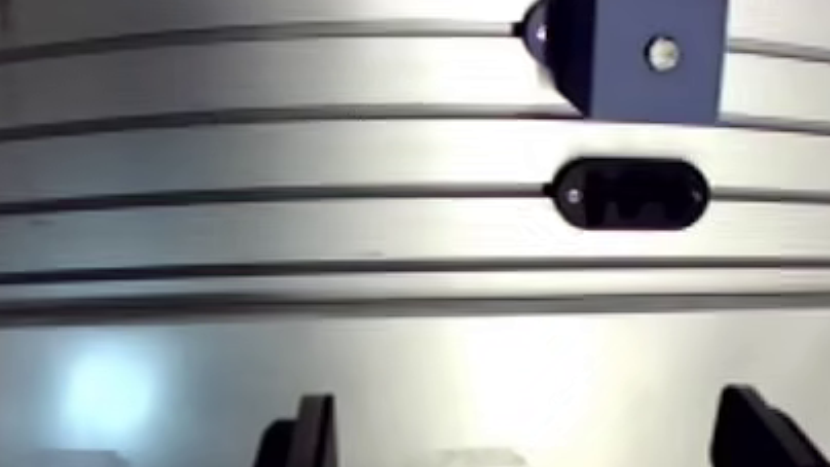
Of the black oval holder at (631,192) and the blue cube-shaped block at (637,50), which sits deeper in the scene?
the black oval holder
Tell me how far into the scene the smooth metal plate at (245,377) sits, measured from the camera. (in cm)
approximately 51.9 centimetres
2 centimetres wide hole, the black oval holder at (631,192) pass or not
no
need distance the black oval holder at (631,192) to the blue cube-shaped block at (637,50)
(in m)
approximately 0.118 metres
